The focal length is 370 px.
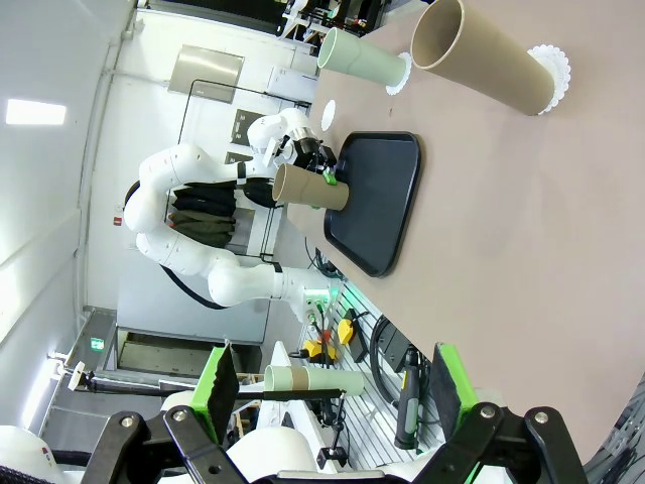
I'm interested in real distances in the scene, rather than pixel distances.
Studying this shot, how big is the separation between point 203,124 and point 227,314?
238.1 cm

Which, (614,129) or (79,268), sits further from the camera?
(79,268)

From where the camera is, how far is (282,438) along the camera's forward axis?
44.1 centimetres

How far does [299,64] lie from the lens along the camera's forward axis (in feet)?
13.649

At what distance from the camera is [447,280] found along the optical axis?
485 millimetres

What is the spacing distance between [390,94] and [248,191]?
3661 mm

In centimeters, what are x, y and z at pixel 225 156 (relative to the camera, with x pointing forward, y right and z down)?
(425.3, -120.2, -118.3)

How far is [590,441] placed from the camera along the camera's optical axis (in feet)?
0.798

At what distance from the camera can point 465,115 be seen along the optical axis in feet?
1.581

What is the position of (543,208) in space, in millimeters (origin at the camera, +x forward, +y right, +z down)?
(347, 240, -50)

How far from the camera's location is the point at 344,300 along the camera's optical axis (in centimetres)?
108.6

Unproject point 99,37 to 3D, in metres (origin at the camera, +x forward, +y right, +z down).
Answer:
(2.906, -2.414, -2.321)

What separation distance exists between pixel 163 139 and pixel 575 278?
448.4 centimetres

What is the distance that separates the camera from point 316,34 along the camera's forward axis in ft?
10.215

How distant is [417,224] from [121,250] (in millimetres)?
4544

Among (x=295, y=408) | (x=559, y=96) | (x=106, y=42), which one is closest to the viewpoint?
(x=559, y=96)

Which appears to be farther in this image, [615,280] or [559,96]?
[559,96]

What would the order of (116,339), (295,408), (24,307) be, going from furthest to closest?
(116,339), (24,307), (295,408)

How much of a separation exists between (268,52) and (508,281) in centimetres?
449.3

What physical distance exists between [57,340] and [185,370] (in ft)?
7.048

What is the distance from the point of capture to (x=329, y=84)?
1.067 metres

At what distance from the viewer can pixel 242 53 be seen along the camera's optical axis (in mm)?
3921

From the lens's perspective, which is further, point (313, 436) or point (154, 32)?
point (154, 32)
